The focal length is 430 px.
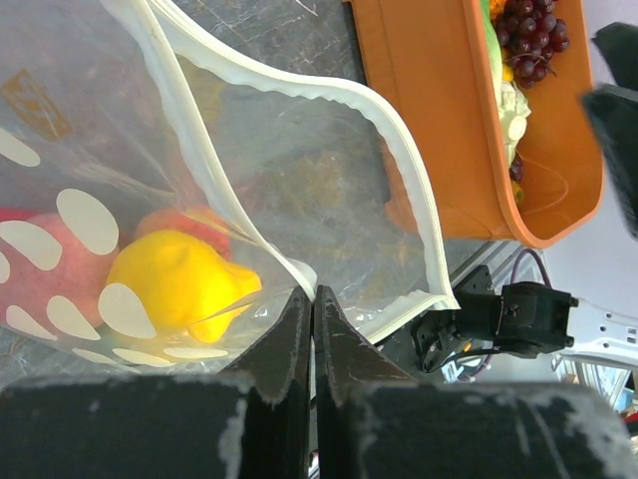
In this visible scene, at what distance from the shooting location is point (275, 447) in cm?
4.9

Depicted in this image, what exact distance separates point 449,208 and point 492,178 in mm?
72

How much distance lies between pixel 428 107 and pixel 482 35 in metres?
0.087

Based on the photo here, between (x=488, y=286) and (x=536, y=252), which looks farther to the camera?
(x=536, y=252)

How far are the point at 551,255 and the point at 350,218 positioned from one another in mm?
518

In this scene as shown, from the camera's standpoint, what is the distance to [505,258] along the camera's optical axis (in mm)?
712

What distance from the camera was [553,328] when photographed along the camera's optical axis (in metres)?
0.491

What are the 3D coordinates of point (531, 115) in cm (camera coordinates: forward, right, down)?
(59.7, 29.6, -17.3)

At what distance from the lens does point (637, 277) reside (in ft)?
2.364

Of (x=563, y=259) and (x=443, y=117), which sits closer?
(x=443, y=117)

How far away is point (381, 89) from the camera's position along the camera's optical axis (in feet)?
1.599

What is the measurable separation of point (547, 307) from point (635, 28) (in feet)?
1.092

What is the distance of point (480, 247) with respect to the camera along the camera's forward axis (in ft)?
2.182

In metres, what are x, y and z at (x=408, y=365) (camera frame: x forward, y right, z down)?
(0.545, 0.113, 0.160)

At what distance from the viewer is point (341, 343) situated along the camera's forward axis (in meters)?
0.093

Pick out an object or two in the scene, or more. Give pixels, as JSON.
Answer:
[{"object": "whitish zipper strip", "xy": [287, 261]}, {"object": "yellow fruit", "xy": [173, 283]}]

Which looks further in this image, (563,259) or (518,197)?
(563,259)

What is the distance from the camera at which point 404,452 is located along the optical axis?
0.098 feet
